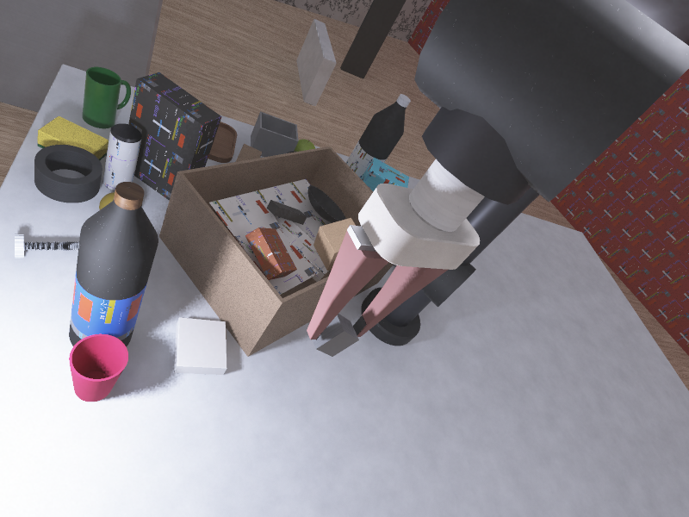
1. Give me the direct distance from the spot at (540, 166) to the spot at (436, 366). I need it in cm.
Looks like 80.9 centimeters.
2. Find the depth of the box at (270, 252). I need it in cm.
75.1 centimeters or so.
3. Work out how far the sponge at (71, 137) is from the camera's viewpoint. I need it in cm.
Depth: 89.4 centimeters.
4. hey which is further back, the bin at (271, 139) or the bolt at (39, 246)
That's the bin.
5. The spot at (540, 166) nearer to the lens than the spot at (259, 415)?
Yes
